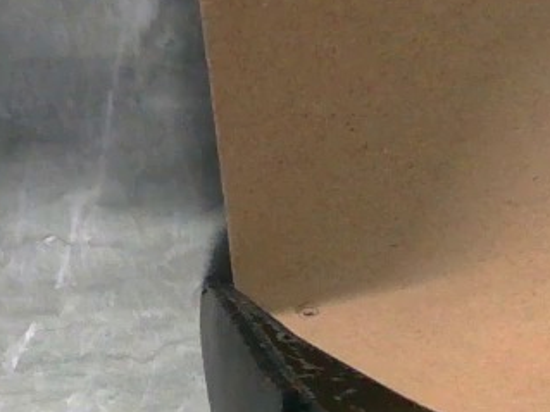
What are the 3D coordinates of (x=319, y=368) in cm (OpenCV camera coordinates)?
(0.5, 2.1, 10.0)

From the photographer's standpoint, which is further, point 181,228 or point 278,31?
point 181,228

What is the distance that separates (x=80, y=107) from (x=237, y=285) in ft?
0.165

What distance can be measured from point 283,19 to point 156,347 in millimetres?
85

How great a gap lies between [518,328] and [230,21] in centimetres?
8.9

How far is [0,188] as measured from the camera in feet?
0.424

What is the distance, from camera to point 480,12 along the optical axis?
111 millimetres

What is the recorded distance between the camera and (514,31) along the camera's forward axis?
114mm

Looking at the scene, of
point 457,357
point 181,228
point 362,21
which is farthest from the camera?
point 457,357

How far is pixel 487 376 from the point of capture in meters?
0.171

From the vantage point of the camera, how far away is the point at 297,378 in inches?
3.76

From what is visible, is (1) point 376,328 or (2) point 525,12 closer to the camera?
(2) point 525,12

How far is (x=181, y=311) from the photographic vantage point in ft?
0.512

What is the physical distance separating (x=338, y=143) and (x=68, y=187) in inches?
1.86

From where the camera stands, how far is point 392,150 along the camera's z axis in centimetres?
12.7

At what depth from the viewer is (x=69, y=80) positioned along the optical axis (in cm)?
11.5

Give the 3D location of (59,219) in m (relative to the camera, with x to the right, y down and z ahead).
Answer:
(-0.040, 0.003, 0.135)

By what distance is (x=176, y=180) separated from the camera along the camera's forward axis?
5.15 inches

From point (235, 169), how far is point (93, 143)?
0.97 inches

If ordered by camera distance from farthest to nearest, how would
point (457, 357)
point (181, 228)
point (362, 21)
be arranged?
point (457, 357), point (181, 228), point (362, 21)

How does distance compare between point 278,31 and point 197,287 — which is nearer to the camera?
point 278,31

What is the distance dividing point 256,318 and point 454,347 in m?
0.061

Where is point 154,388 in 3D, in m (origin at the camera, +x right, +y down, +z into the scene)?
(-0.029, 0.043, 0.175)
